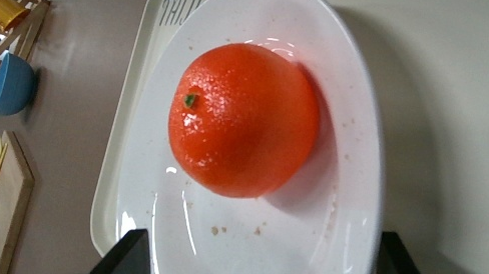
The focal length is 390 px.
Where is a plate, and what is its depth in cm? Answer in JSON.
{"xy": [261, 268], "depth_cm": 20.2}
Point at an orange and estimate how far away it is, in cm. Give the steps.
Location: (243, 120)
Endpoints: (210, 189), (276, 54)
Apparent size = √((276 − 210)² + (189 − 54)²) = 150 px
Actual size ≈ 6.7 cm
Distance from the camera = focal length × actual size / apparent size = 390 × 6.7 / 150 = 17.4 cm
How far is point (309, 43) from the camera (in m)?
0.18
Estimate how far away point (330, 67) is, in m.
0.17
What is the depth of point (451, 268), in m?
0.14
